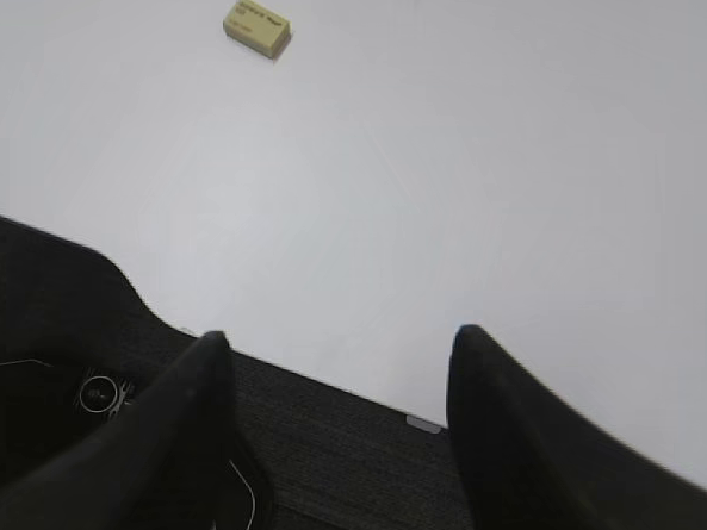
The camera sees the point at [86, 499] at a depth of 7 cm.
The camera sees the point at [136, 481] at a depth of 7 cm.
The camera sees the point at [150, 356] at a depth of 98 cm.
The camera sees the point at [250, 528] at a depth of 84 cm.
